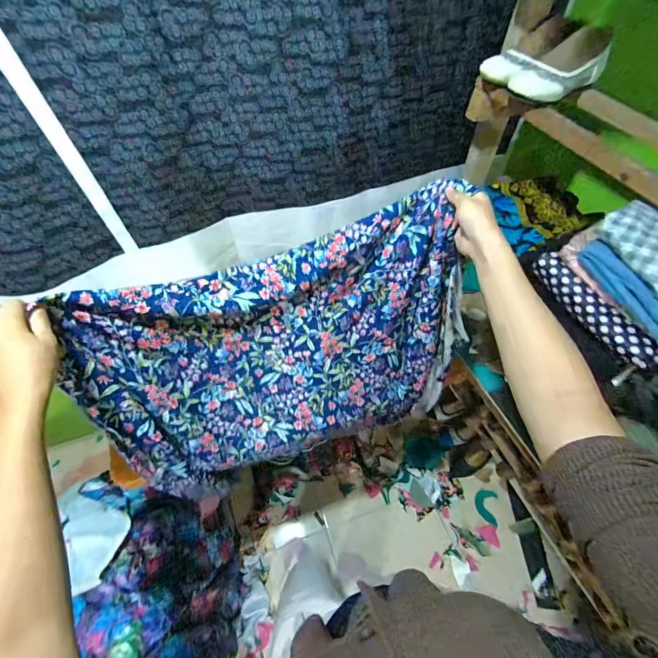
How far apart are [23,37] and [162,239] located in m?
0.383

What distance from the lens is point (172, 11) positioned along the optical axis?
524mm

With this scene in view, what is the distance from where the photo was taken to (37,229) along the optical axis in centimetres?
63.0

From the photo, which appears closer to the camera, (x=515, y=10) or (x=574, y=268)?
(x=574, y=268)

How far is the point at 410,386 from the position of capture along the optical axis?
27.01 inches

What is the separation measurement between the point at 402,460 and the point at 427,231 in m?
1.018

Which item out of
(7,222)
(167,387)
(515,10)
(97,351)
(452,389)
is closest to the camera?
(97,351)

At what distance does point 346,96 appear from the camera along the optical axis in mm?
696

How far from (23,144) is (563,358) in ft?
2.730

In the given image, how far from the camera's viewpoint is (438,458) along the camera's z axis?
50.54 inches

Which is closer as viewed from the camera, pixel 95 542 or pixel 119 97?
pixel 119 97

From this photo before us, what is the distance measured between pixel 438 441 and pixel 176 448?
1.026m

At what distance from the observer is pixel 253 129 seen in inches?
27.47

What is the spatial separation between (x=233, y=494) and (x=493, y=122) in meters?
1.347

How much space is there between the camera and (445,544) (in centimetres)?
113.5

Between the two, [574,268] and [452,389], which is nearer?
[574,268]

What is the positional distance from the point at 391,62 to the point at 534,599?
150.2 centimetres

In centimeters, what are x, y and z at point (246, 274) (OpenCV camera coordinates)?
(-12.9, -8.6, 52.9)

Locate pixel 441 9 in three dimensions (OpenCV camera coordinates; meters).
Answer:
(0.218, -0.620, 0.655)

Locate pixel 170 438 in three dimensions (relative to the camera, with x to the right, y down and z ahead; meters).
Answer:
(-0.271, 0.188, 0.578)

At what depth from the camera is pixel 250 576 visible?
1.078 meters

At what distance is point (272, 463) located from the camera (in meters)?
1.256

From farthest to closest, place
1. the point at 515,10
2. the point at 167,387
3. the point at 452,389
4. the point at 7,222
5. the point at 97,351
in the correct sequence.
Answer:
the point at 452,389, the point at 515,10, the point at 7,222, the point at 167,387, the point at 97,351
